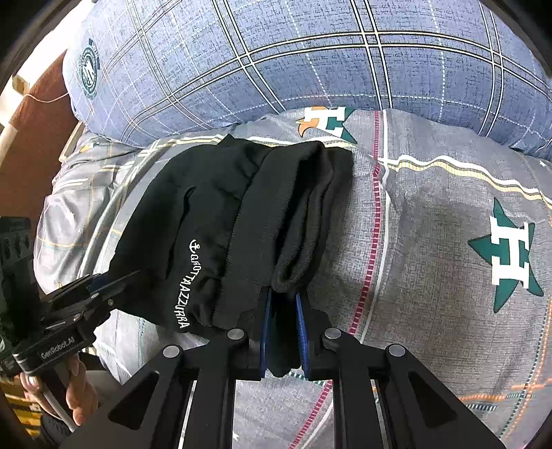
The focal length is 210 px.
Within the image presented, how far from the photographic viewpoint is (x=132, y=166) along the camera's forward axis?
0.36m

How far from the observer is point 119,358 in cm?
23.4

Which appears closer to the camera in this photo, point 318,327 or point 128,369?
point 318,327

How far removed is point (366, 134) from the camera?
0.693 ft

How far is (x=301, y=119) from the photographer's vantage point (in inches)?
10.09

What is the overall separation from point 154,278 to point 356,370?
17.4cm

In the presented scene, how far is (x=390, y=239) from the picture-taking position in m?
0.15

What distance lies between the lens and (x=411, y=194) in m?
0.15

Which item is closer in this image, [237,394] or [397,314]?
[397,314]

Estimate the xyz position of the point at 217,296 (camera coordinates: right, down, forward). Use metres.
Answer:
(-0.047, 0.043, 0.146)

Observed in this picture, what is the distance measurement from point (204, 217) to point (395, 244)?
5.96 inches

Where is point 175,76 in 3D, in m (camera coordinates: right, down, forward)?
(-0.172, -0.261, 0.237)

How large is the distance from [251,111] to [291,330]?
314mm

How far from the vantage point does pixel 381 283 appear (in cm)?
14.5

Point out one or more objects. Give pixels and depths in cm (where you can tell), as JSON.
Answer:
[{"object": "pants", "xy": [220, 213], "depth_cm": 15.6}, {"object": "green star", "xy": [511, 252]}]

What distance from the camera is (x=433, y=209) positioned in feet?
0.48

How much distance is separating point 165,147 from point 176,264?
319 millimetres

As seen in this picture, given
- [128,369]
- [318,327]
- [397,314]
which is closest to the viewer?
[318,327]
